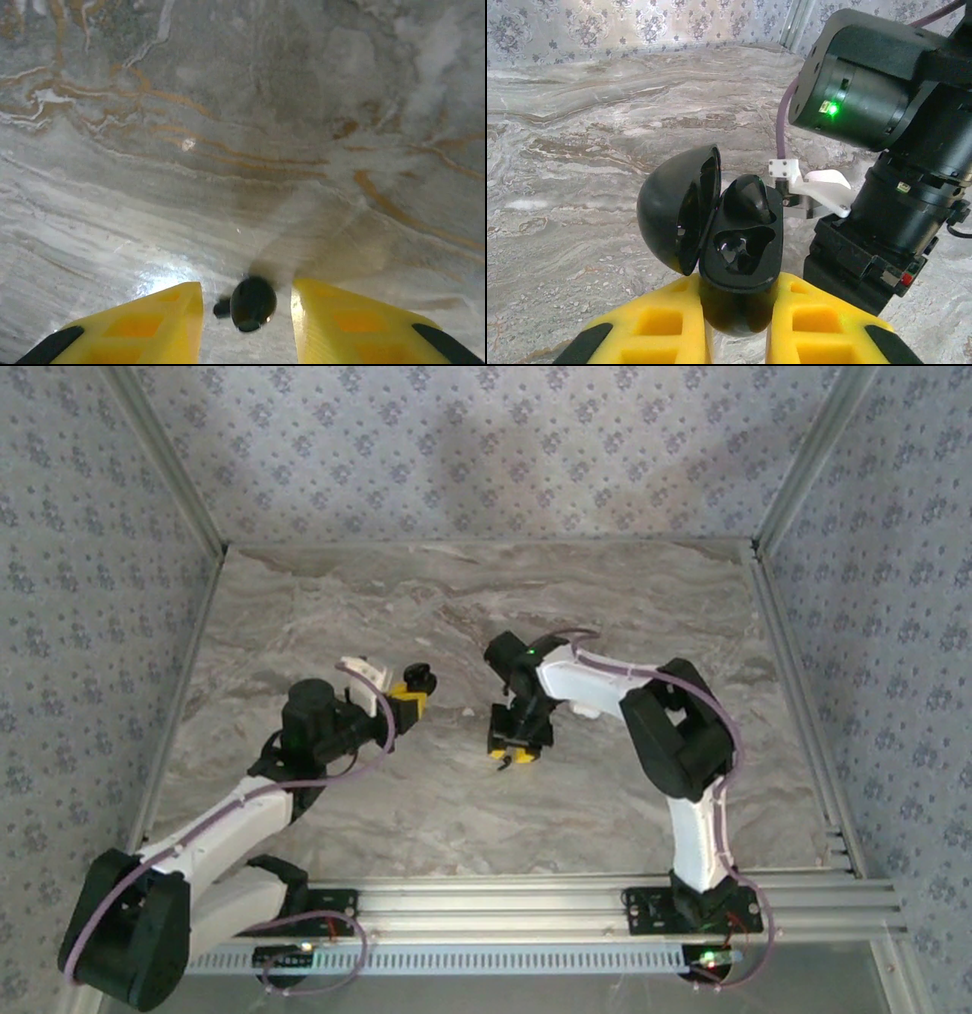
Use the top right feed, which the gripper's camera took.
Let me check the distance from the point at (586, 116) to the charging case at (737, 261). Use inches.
14.7
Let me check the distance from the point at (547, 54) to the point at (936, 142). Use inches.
20.8
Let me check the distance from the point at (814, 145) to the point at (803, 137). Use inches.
0.9
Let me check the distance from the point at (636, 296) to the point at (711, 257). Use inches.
7.8
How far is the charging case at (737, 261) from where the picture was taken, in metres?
0.073
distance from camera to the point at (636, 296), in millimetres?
240
